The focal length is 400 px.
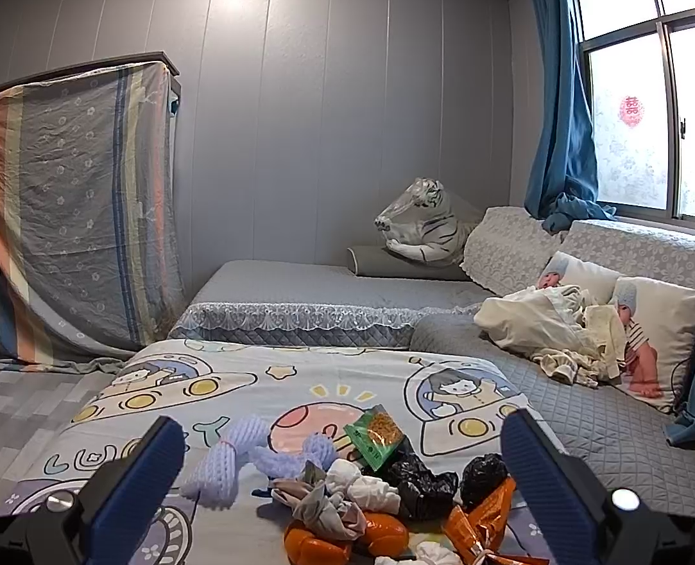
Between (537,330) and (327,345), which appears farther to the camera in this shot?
(327,345)

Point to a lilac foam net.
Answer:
[219, 472]

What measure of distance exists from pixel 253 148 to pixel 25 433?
2.005 meters

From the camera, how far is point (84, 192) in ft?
5.514

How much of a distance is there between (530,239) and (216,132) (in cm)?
193.0

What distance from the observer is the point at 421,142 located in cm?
248.4

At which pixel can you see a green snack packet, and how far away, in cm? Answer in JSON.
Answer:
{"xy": [375, 436], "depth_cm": 45.4}

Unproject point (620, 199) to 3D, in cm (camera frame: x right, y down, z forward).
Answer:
(150.4, -48.4, 177.0)

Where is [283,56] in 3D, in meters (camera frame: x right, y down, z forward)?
(-0.398, -1.453, 2.214)

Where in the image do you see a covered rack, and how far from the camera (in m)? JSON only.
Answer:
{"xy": [65, 217], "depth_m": 1.680}

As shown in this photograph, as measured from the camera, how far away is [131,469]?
0.260 feet

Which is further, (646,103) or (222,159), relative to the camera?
(222,159)

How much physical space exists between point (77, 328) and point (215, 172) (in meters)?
1.249

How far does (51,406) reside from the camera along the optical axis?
1.375m

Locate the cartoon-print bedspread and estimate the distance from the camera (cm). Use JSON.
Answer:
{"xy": [239, 384], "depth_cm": 61.9}

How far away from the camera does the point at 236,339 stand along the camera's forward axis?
59.55 inches

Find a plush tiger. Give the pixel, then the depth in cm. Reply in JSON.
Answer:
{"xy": [421, 224], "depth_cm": 237.0}

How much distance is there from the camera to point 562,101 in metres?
1.751

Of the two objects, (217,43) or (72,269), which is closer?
(72,269)

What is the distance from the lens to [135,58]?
1604 millimetres

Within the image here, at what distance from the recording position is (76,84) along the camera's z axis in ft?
5.037

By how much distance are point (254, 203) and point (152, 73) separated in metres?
1.039
